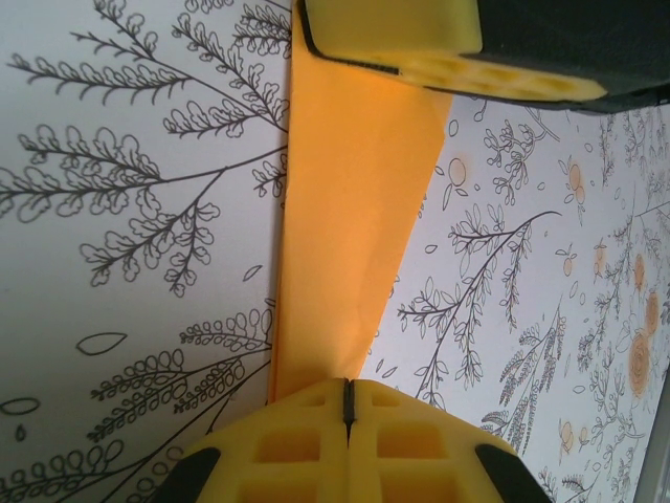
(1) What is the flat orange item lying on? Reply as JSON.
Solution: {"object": "flat orange item", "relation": "on", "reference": "white surface with a plant print"}
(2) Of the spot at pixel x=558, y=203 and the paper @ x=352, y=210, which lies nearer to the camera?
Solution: paper @ x=352, y=210
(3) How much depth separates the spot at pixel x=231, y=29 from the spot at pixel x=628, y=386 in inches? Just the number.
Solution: 6.0
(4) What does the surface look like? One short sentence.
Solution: It is a white surface printed with dark outlines of leafy branches and some pale orange spots.
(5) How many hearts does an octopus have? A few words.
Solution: Three hearts.
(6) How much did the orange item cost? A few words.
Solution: Can't tell from the photo.
